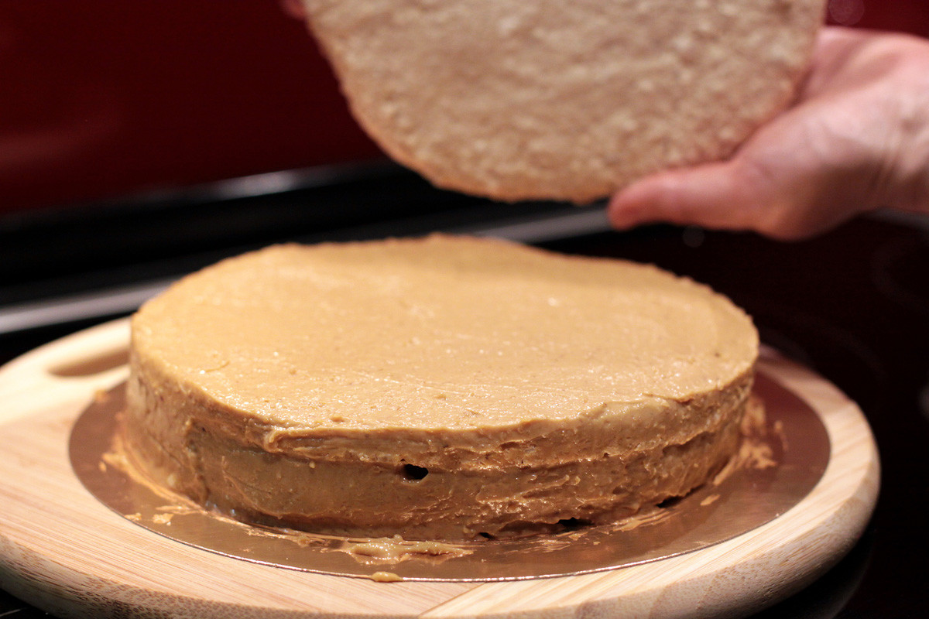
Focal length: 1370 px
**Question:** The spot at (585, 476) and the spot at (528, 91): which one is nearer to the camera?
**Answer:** spot at (585, 476)

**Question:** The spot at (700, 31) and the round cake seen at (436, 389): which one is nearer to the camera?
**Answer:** round cake seen at (436, 389)

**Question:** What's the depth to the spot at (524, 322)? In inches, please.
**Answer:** 21.4

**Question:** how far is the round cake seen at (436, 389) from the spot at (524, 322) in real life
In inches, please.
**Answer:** 2.8

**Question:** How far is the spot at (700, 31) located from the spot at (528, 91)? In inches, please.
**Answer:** 3.2

